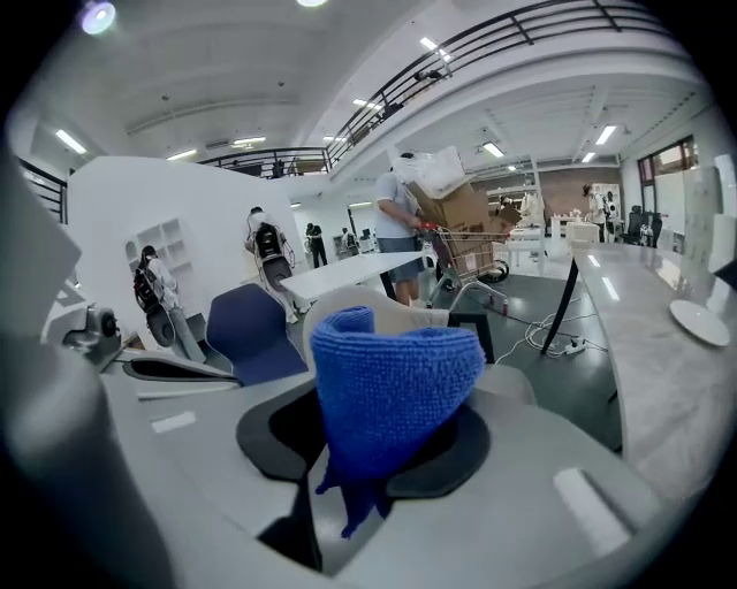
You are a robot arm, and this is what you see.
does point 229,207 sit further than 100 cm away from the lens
yep
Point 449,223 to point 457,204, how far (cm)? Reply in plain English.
Measured point to point, point 449,223 and point 457,204 are 14.4 cm apart.
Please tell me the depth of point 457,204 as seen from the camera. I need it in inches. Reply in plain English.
Along the camera's viewing axis, point 457,204 is 40.3 in out.
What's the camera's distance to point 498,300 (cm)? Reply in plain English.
The distance from the camera to point 498,300 is 160.1 cm.
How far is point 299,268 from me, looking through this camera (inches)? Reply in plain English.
Seen from the camera, point 299,268 lies at a depth of 107.2 in.
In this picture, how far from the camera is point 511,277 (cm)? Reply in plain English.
From the lens, point 511,277 is about 200.1 cm away.
